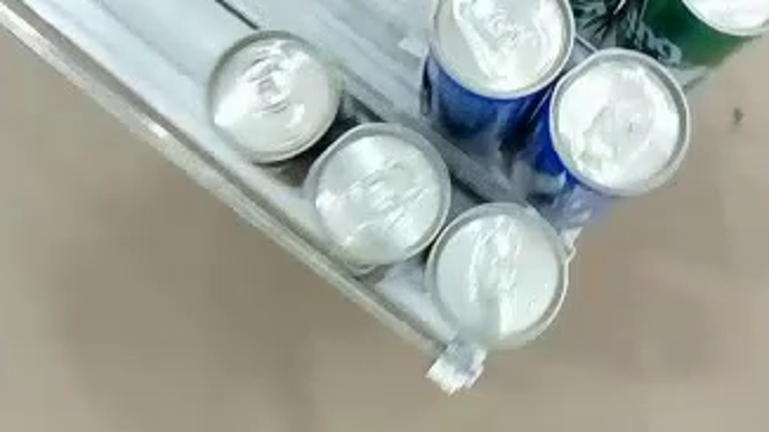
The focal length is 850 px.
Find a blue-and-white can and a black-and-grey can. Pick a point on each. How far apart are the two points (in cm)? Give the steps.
Blue-and-white can: pixel (607, 140), depth ≈ 29.1 cm
Black-and-grey can: pixel (496, 265), depth ≈ 31.0 cm
Gap in the image plane ≈ 5.8 cm
Depth gap = 31.0 − 29.1 = 1.9 cm
Total distance = √(gap in the image plane² + depth gap²) = √(5.8² + 1.9²) = 6.1 cm
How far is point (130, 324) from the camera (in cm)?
44.1
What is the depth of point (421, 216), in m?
0.311
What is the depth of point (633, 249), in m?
0.432
